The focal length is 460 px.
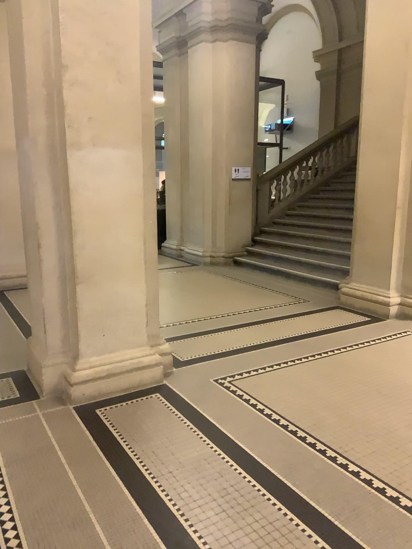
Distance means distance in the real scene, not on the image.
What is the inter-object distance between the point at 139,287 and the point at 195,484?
1521 mm

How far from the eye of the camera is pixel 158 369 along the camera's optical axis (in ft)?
11.6

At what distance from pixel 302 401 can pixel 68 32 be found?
287cm

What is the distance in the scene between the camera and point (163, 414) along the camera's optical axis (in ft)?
9.90

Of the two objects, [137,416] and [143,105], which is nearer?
[137,416]

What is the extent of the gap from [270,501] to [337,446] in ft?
2.14

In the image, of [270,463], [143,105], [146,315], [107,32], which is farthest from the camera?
[146,315]

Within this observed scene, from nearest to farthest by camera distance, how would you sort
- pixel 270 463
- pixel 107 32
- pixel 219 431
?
pixel 270 463 → pixel 219 431 → pixel 107 32

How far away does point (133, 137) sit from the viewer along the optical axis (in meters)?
3.22

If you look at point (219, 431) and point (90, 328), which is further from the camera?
point (90, 328)

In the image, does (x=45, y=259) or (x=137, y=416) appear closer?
(x=137, y=416)

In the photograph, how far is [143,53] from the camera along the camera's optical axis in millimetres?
3215

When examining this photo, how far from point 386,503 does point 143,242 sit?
2.24m

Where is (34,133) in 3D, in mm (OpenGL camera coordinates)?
(-1160, 921, -3107)

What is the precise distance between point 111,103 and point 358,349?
2.95 metres

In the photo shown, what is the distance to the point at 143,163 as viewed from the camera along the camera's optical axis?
329 centimetres

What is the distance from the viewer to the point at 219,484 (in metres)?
2.31

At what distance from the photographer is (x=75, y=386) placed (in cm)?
320

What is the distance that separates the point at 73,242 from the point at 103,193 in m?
0.40

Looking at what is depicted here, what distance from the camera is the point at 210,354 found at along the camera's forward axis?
4074 millimetres

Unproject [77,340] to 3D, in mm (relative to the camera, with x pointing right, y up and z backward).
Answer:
(-901, -511, -3221)

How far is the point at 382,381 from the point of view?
3477 mm

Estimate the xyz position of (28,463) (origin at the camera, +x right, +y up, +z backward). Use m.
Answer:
(-0.96, -1.06, -2.49)
